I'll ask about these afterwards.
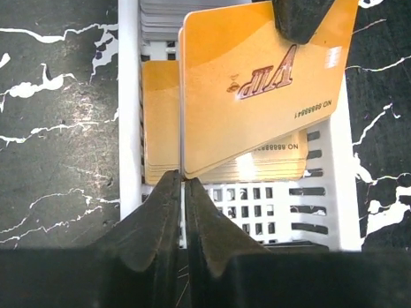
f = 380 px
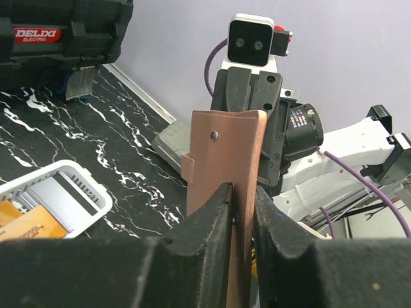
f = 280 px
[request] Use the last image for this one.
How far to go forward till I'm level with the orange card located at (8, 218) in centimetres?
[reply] 8.1 cm
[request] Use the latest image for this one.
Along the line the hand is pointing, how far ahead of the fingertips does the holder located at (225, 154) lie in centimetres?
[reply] 1.1 cm
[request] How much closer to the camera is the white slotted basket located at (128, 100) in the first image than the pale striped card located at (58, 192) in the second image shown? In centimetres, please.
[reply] 24.1 cm
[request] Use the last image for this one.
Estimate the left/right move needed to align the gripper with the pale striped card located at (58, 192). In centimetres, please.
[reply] left: 27.6 cm
